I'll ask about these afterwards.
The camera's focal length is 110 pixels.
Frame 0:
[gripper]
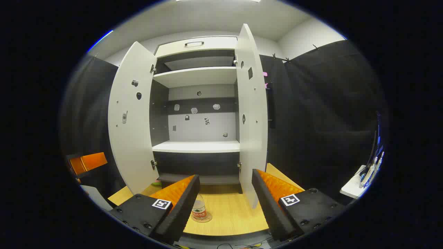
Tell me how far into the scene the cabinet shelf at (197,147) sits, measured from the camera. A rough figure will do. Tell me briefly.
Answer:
Roughly 57 cm.
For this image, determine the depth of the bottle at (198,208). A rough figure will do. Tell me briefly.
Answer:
Estimated at 34 cm.
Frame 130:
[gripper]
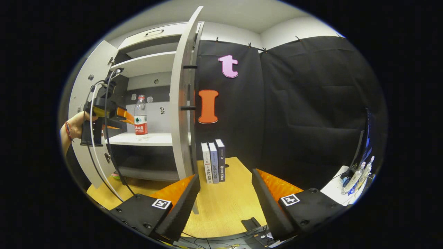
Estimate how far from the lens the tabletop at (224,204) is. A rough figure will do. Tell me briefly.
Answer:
Estimated at 42 cm.
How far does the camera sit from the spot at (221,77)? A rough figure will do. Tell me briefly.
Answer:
It's 89 cm away.
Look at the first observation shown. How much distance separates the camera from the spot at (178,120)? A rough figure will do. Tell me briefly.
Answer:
It's about 79 cm away.
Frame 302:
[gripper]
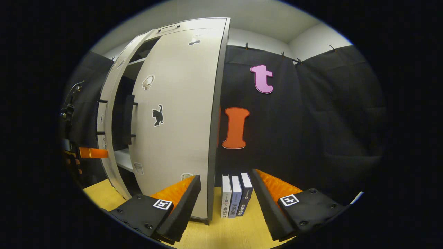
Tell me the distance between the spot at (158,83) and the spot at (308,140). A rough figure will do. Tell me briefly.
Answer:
Best guess: 98 cm.
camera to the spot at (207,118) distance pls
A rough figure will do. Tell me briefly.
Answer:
Around 24 cm.
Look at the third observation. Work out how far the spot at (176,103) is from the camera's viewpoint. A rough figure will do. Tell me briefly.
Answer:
Estimated at 24 cm.
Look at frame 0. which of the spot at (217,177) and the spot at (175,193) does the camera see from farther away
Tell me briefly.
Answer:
The spot at (217,177) is the farther one.
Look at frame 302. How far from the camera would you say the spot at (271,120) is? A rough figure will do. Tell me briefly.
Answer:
Somewhere near 78 cm.
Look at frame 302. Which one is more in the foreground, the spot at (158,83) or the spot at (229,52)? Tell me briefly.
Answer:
The spot at (158,83) sits closer.
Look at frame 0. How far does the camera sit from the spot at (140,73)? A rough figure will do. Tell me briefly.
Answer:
Maybe 35 cm.
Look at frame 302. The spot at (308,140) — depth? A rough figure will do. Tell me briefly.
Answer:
It's roughly 67 cm from the lens.
